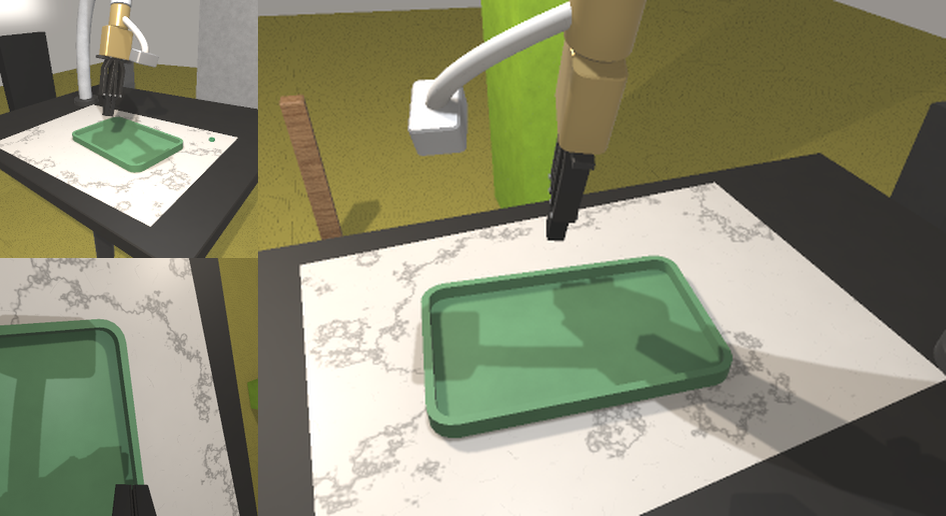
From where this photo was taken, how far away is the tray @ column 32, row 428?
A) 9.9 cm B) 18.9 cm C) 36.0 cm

B

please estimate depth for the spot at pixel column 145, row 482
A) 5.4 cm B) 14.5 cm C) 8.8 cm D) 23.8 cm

D

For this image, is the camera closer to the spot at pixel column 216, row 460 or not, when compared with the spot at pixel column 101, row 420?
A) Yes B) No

B

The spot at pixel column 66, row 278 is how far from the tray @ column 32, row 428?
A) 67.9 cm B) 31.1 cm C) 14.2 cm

C

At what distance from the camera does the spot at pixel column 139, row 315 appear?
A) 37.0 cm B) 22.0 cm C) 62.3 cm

B

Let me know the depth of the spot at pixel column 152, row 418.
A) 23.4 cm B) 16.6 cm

A

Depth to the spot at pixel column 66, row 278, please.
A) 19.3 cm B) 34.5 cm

A

